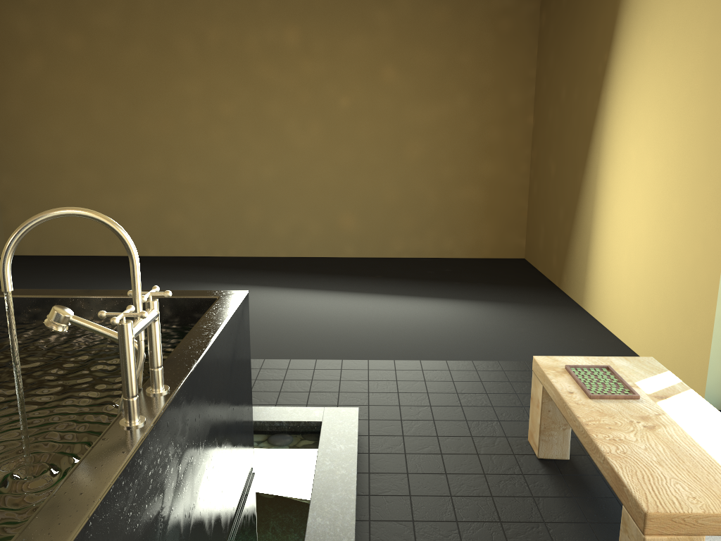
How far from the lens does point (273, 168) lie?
21.0 feet

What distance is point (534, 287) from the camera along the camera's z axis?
213 inches

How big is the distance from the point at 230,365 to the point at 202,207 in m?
4.67

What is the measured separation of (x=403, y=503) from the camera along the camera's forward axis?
2320 millimetres

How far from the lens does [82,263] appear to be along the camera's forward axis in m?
6.25

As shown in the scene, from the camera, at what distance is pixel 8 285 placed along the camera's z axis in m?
1.24

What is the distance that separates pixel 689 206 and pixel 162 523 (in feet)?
9.70

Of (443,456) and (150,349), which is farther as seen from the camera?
(443,456)

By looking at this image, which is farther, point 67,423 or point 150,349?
point 67,423

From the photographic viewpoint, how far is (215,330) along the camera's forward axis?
1.93m

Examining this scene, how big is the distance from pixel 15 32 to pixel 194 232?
8.51 feet

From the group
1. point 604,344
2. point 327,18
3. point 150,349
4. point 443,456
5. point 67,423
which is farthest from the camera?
point 327,18

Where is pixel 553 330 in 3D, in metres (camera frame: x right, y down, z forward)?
(1.32, 0.48, 4.28)

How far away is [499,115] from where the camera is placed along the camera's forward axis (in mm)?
6272

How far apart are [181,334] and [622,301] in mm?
2985

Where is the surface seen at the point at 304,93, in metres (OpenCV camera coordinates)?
(-0.56, -1.68, 6.24)

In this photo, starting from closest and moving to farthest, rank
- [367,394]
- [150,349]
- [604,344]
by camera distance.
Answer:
[150,349]
[367,394]
[604,344]

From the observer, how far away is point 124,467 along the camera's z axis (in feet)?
3.83

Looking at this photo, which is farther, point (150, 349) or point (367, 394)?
point (367, 394)

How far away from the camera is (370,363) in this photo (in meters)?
3.67

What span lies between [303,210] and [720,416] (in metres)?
4.84

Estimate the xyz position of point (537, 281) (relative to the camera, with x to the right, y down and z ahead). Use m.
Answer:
(1.59, 0.18, 5.62)

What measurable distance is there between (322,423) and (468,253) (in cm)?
411
